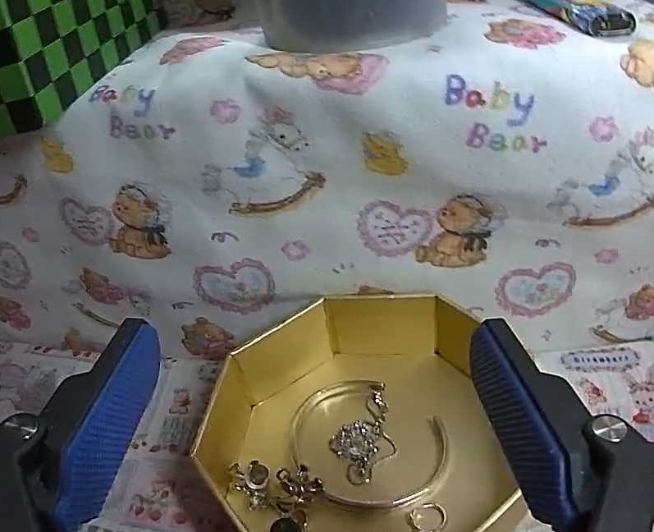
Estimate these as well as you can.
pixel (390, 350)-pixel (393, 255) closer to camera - pixel (393, 255)
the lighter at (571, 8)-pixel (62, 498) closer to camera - pixel (62, 498)
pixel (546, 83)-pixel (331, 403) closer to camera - pixel (546, 83)
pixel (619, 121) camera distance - 5.8 inches
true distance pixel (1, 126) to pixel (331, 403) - 7.0 inches
